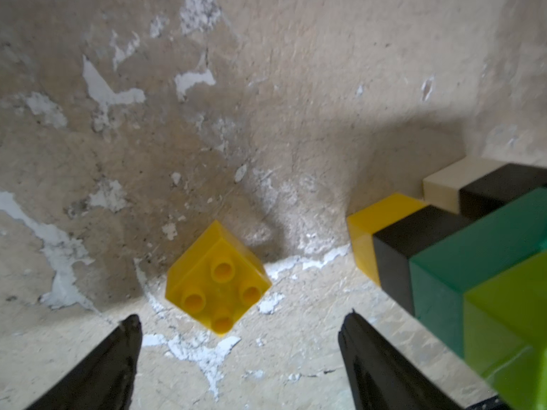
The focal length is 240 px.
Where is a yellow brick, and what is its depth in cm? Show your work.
Location: (217, 279)
Edge pixels: (184, 252), (246, 310)
Span in the image = √((246 − 184)² + (310 − 252)²) = 85 px
True span ≈ 3.5 cm
Depth = focal length × true span / span in the image = 240 × 3.5 / 85 = 9.9 cm
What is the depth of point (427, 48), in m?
0.112
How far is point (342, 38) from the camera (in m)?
0.101
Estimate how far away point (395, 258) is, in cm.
9.8
